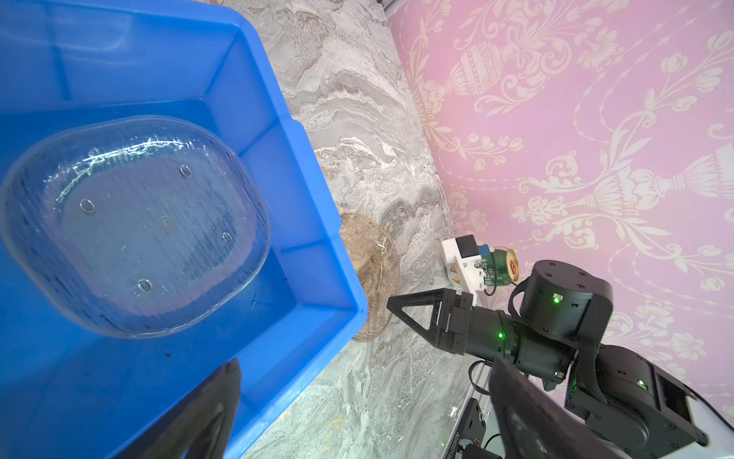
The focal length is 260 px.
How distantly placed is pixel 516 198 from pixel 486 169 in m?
0.081

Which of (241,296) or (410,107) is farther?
(410,107)

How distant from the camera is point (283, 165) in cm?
21.0

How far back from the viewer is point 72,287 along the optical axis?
15.9 cm

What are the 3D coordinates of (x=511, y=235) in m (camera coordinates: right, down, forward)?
(0.316, 0.013, 0.571)

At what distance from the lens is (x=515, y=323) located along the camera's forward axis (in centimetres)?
30.4

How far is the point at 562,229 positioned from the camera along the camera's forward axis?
0.509m

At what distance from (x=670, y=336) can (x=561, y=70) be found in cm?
48.1

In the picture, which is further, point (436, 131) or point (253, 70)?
point (436, 131)

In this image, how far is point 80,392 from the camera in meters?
0.168

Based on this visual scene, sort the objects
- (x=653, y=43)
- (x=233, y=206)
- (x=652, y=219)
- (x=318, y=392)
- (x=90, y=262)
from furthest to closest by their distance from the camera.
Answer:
(x=652, y=219) > (x=653, y=43) > (x=318, y=392) > (x=233, y=206) > (x=90, y=262)

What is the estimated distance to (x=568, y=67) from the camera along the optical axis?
41.8 centimetres

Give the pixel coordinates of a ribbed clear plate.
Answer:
(133,226)

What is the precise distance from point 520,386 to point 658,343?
0.655 metres

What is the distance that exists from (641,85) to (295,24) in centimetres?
50.1

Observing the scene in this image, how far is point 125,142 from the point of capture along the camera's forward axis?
18.4cm

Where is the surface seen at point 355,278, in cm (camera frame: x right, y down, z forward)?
(-1.0, 3.9, 22.2)

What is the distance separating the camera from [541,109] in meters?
0.458
